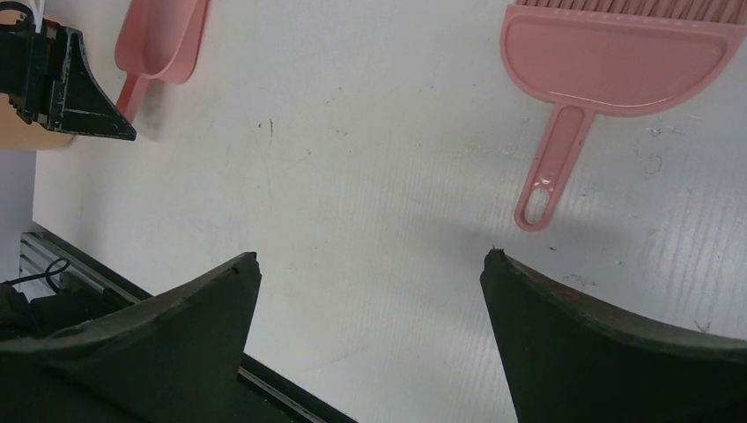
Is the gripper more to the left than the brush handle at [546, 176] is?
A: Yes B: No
A
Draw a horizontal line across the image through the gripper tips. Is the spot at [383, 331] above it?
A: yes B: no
B
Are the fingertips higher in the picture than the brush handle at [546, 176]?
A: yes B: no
B
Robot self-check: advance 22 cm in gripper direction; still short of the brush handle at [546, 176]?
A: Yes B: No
B
